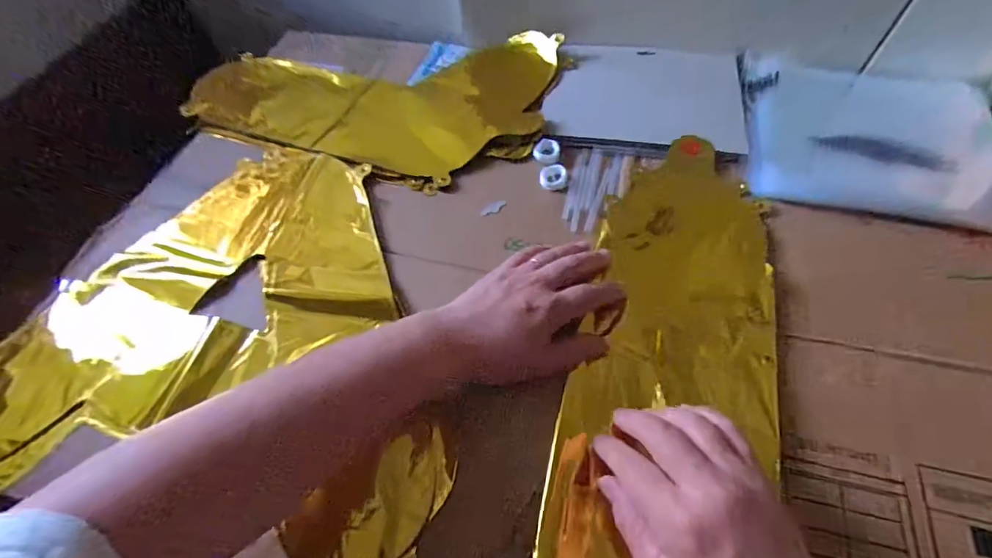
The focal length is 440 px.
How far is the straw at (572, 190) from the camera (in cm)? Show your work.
Endpoints: (582, 151), (569, 220)
Real span ≈ 6.9 cm
Apparent span = √((582 − 569)² + (220 − 151)²) = 70 px
Depth = focal length × real span / apparent span = 440 × 6.9 / 70 = 43.4 cm
